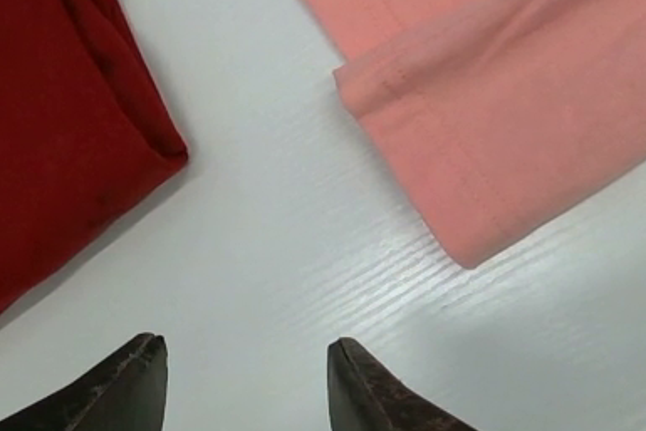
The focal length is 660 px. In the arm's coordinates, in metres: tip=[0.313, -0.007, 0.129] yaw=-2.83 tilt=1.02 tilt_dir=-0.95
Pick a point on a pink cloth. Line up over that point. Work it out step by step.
Pink cloth: pixel (539, 22)
Where the gripper would land: (384, 332)
Offset right in the image ≈ 0.060 m
Offset up in the image ≈ 0.105 m
Image right, in the arm's axes = (cos(yaw), sin(yaw)) = (cos(-2.83), sin(-2.83)) = (-0.952, -0.307)
Image up, in the arm's axes = (-sin(yaw), cos(yaw)) = (0.307, -0.952)
Move = offset right × image right + offset up × image up = 0.060 × (-0.952, -0.307) + 0.105 × (0.307, -0.952) = (-0.025, -0.118) m
New position = tip + move = (0.313, -0.007) + (-0.025, -0.118) = (0.288, -0.125) m
Distance to move = √((-0.025)² + (-0.118)²) = 0.121 m
Lined up already (within 0.02 m)? 0.121 ≥ 0.02, so no
